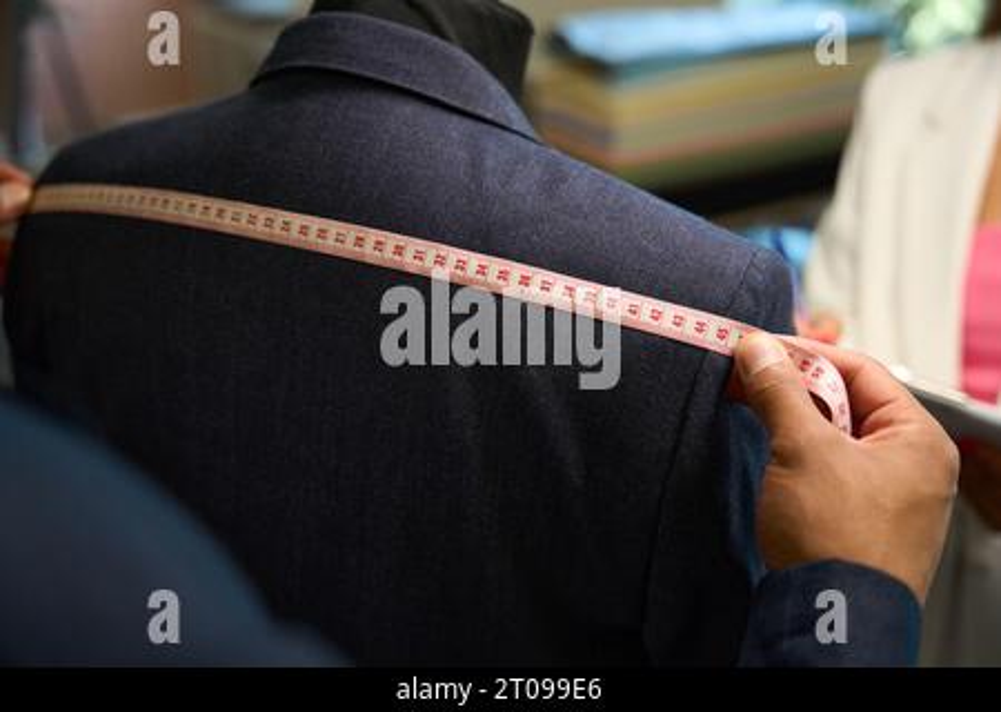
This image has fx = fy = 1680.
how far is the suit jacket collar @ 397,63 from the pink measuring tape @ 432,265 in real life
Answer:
Just about 5.0 inches.
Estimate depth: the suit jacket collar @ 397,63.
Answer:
38.6 inches, roughly.
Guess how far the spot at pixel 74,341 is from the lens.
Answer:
Estimated at 41.7 inches.
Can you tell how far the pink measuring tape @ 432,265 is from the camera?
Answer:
The depth is 37.2 inches.
